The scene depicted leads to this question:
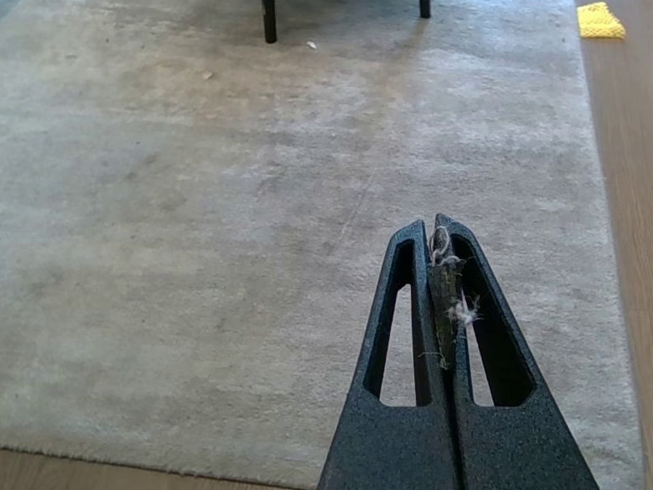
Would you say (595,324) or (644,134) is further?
(644,134)

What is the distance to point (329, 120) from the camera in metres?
1.147

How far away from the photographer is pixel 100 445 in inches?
29.93

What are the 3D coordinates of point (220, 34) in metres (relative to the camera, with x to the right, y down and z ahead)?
(-0.254, -0.512, 1.373)

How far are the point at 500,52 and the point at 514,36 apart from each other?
0.287 ft

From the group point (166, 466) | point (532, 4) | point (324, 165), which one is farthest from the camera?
point (532, 4)

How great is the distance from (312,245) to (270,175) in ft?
0.630

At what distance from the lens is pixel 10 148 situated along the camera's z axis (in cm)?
114.8

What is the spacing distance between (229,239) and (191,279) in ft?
0.319

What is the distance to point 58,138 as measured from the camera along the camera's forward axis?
1160 mm

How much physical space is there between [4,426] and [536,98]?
1.134m

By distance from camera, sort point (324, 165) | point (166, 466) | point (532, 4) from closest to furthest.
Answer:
point (166, 466), point (324, 165), point (532, 4)

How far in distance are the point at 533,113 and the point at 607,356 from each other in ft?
1.892

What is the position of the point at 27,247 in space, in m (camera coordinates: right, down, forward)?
(-0.510, 0.006, 0.984)

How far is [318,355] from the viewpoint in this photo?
0.810 meters

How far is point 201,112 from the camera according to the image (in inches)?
46.70

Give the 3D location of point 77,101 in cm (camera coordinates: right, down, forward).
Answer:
(-52.8, -30.5, 123.2)

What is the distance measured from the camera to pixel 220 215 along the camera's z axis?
0.999 meters

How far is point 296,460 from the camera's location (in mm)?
716

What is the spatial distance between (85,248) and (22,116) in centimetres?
42.6

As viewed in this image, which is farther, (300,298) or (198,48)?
(198,48)

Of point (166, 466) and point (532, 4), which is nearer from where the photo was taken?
point (166, 466)

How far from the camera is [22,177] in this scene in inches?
43.10
